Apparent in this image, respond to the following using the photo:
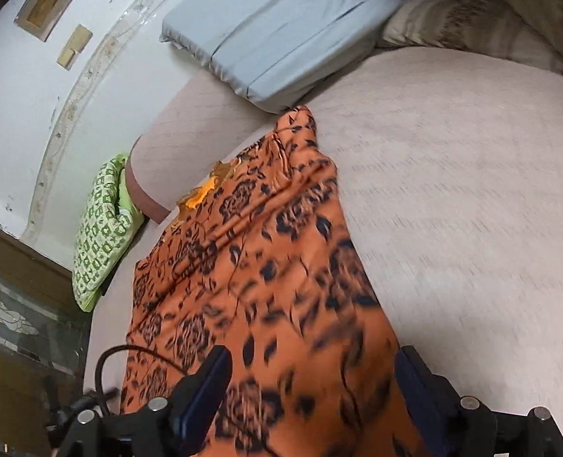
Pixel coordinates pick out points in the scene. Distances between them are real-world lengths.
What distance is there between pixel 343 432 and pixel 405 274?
0.374 ft

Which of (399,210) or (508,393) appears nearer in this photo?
(508,393)

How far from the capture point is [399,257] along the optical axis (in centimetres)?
18.2

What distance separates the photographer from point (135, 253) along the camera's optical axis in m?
0.771

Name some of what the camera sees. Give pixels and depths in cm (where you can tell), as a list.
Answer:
- black cable [129, 347]
- bed [506, 211]: 13.8 cm
- green patterned cloth [101, 233]: 75.8 cm
- grey pillow [278, 30]

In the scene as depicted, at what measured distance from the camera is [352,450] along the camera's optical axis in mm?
120

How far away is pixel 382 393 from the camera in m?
0.133

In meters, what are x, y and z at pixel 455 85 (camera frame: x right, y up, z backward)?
(0.204, 0.189, -0.253)

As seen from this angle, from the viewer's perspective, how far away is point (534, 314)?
0.305 ft

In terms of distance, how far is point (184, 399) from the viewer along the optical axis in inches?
2.78

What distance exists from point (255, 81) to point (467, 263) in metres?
0.487

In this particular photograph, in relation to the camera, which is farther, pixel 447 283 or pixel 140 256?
pixel 140 256

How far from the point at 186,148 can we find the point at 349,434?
71.4 cm

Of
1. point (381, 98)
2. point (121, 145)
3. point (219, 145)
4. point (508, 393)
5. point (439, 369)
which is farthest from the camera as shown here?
point (121, 145)

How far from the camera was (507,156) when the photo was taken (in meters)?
0.157

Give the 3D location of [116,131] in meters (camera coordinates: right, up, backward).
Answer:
(-0.617, 0.387, -0.842)

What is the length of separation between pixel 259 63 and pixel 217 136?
0.244 m

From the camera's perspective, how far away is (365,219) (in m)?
0.230
